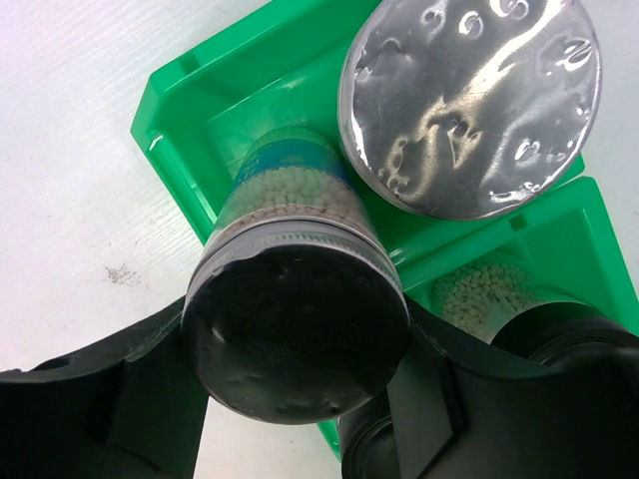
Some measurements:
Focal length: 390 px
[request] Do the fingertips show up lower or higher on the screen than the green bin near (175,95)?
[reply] Lower
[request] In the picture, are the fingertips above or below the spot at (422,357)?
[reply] Above
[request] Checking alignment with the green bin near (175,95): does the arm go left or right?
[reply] left
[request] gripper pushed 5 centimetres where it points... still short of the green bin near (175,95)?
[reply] Yes
